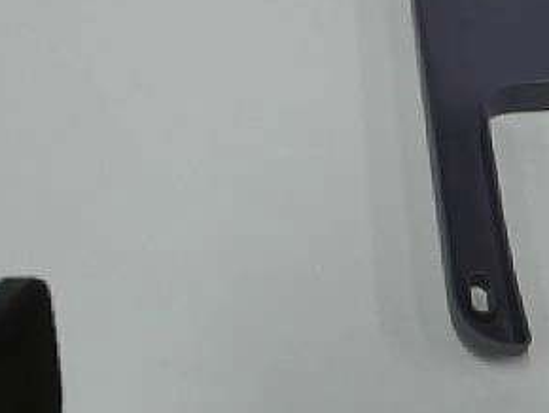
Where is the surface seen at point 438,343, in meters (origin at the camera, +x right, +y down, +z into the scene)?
(0.066, 0.055, 0.384)

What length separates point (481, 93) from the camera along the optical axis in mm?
451

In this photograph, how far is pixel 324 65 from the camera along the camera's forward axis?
473 mm

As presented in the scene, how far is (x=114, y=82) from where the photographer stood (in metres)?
0.48

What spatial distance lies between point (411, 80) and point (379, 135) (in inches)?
1.53

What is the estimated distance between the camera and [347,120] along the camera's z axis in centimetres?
45.1

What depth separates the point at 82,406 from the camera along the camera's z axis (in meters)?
0.38

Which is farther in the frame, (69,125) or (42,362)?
(69,125)

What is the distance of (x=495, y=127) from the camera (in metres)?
0.44

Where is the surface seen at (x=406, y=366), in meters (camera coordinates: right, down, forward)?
(0.052, 0.063, 0.380)

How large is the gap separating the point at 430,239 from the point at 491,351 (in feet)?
0.18

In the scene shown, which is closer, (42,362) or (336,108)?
(42,362)

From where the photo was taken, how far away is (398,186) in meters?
0.43

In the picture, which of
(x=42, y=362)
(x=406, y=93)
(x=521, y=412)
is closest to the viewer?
(x=42, y=362)

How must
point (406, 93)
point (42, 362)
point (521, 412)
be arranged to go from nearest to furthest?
1. point (42, 362)
2. point (521, 412)
3. point (406, 93)

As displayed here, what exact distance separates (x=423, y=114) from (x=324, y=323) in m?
0.12

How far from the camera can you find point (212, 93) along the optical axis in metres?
0.47

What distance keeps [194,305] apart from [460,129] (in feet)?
0.49

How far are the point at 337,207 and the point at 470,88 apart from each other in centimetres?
9.3

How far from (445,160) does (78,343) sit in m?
0.18

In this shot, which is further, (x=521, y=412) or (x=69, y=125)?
(x=69, y=125)

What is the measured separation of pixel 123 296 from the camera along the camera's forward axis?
1.339ft

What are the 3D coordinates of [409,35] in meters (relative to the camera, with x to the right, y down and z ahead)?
(0.071, -0.089, 0.480)
